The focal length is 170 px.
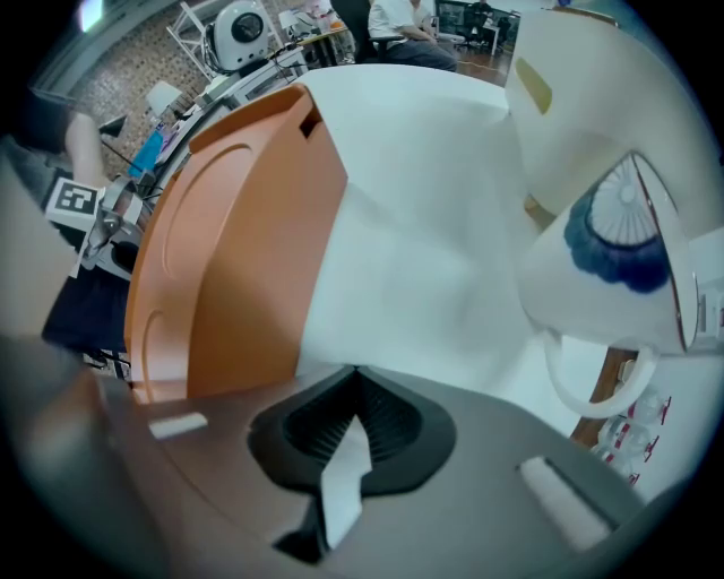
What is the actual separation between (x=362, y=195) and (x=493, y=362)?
0.488 ft

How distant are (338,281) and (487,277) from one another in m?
0.10

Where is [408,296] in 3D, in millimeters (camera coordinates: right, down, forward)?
(29, 7, 105)

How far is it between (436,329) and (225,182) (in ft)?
0.46

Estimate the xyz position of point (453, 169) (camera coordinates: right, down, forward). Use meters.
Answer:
(0.074, -0.096, 0.114)

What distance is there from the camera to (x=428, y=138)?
0.405 feet

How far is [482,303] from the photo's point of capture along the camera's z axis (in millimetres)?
95

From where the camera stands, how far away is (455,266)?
102mm

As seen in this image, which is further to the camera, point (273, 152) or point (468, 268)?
point (468, 268)

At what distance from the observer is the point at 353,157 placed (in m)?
0.13

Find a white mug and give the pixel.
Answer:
[611,249]

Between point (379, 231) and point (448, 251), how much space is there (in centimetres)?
4.9

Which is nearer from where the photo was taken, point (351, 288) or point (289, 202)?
point (289, 202)

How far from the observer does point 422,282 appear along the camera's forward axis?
105mm

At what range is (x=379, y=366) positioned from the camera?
100 mm

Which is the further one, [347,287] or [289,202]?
[347,287]

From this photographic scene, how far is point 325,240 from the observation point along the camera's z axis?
11.6 centimetres

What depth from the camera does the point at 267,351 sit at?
8.0 cm
